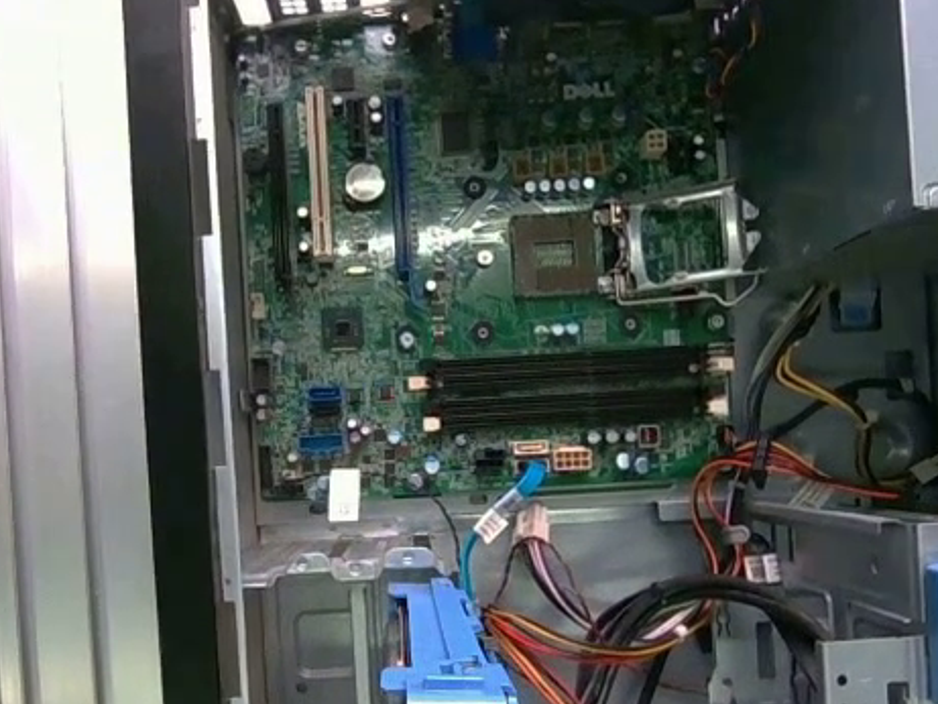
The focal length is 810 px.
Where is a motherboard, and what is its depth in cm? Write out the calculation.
Position in the image: (446, 340)
Edge pixels: (478, 30), (492, 489)
Size in pixels = √((492 − 478)² + (489 − 30)²) = 459 px
Real size ≈ 23.1 cm
Distance = focal length × real size / size in pixels = 810 × 23.1 / 459 = 40.8 cm
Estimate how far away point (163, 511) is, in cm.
25.7
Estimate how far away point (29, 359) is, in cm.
43.5
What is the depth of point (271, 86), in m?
0.412
